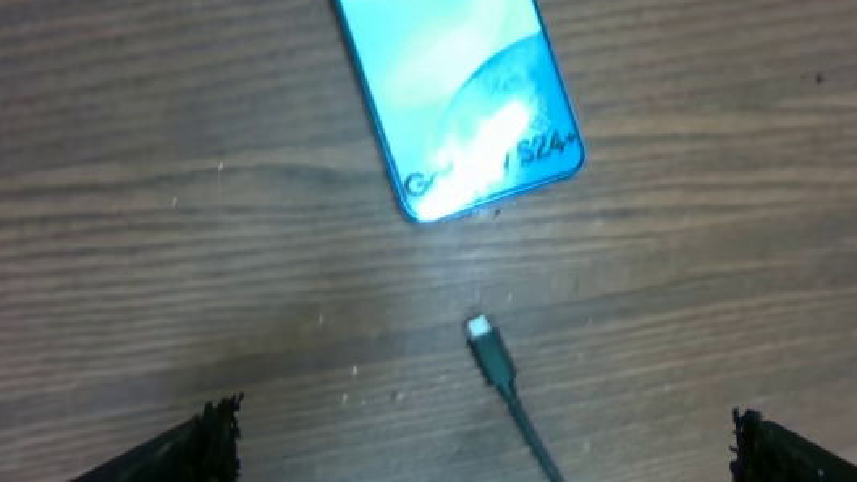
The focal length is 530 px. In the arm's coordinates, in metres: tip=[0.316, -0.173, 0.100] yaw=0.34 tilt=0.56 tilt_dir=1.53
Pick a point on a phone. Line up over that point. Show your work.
Phone: at (469, 107)
Going straight down, the gripper lands at: (423, 361)
Gap right in the picture ≈ 0.015 m
Gap up in the picture ≈ 0.097 m
Picture right, in the arm's axes = (cos(yaw), sin(yaw)) = (cos(0.34), sin(0.34)) = (0.943, 0.333)
Picture up, in the arm's axes = (-sin(yaw), cos(yaw)) = (-0.333, 0.943)
Move = gap right × picture right + gap up × picture up = 0.015 × (0.943, 0.333) + 0.097 × (-0.333, 0.943) = (-0.018, 0.096) m
New position = tip + move = (0.316, -0.173) + (-0.018, 0.096) = (0.298, -0.077) m
Length of the move = √((-0.018)² + 0.096²) = 0.098 m
Lined up before moving (within 0.02 m)? 0.098 ≥ 0.02, so no
